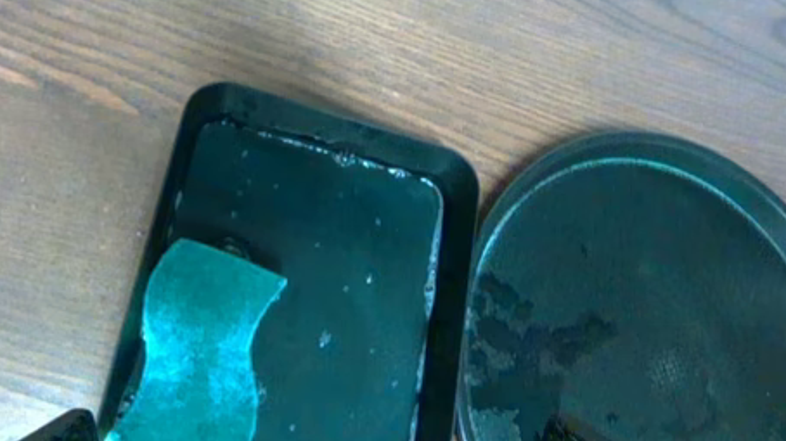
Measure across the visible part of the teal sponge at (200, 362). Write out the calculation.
Real size: about 6.1 cm
Opposite edges: (142, 347), (254, 377)
Size in the image = sqrt((254 - 142)^2 + (377 - 347)^2) = 116 px
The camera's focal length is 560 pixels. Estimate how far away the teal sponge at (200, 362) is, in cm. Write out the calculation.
Depth = focal length * real size / size in the image = 560 * 6.1 / 116 = 29.4 cm
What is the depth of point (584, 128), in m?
0.44
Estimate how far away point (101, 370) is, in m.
0.31
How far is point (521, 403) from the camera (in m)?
0.37
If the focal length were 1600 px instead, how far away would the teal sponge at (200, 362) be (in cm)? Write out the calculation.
Depth = focal length * real size / size in the image = 1600 * 6.1 / 116 = 84.1 cm
